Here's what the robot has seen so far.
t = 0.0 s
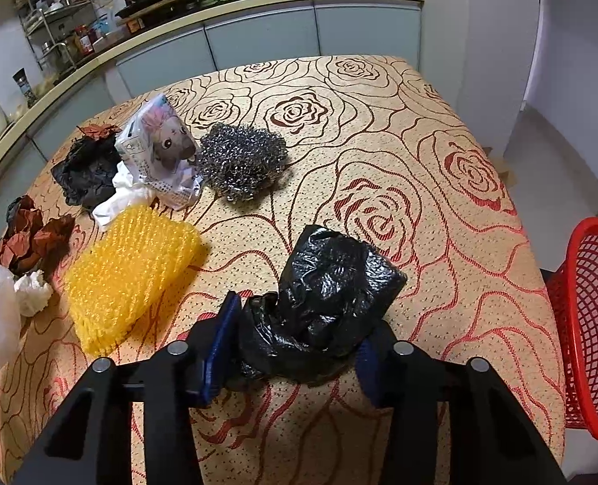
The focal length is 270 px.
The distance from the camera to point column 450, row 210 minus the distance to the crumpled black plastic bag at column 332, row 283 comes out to 6.0cm.
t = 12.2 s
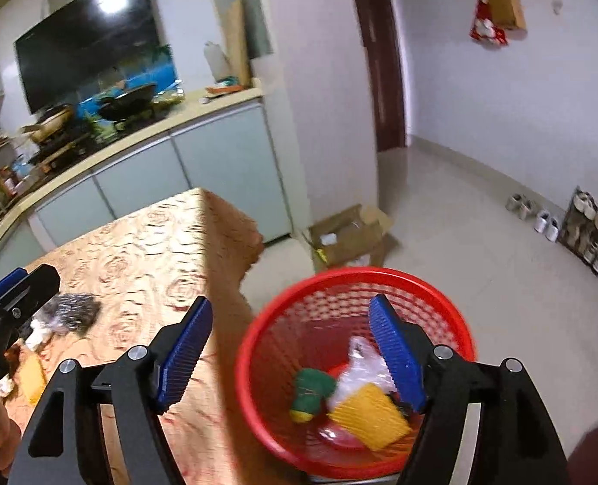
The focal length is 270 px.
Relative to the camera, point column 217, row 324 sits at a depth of 25.8cm.
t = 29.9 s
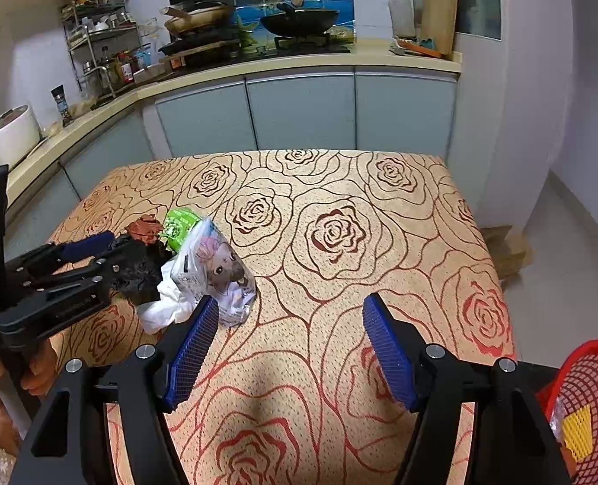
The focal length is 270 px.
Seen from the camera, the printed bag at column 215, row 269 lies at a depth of 18.4cm.
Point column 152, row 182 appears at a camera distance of 39.4cm.
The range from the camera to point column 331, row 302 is 21.1cm.
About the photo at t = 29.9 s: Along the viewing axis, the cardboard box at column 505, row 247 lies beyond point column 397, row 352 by 68.1cm.
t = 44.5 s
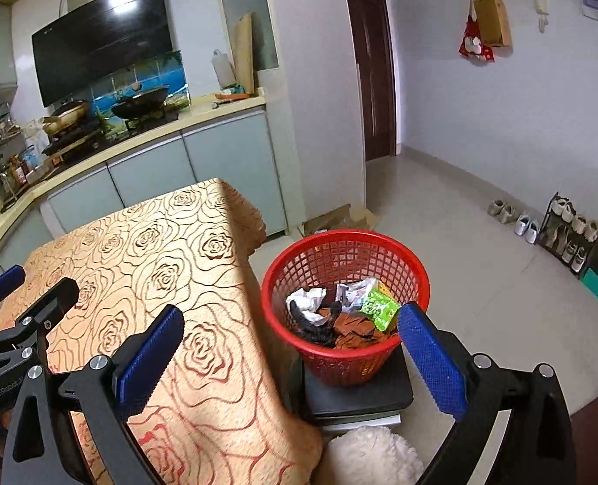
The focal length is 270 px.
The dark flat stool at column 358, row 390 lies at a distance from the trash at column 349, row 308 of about 14.0cm.
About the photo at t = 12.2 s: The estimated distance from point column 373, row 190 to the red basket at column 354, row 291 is 87.2cm.
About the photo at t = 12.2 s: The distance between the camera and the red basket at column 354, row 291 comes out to 28.2cm.
